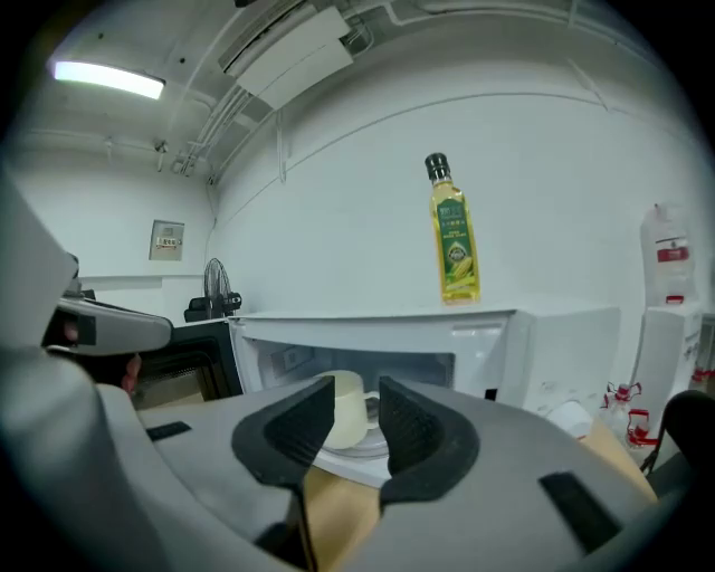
the surface at (492, 234) depth from viewpoint	592 mm
the surface at (372, 325) depth from viewpoint	135 mm
the surface at (234, 390) depth from viewpoint	207 mm
the surface at (276, 149) depth from viewpoint	1251 mm
the surface at (440, 331) depth from viewpoint	115 mm
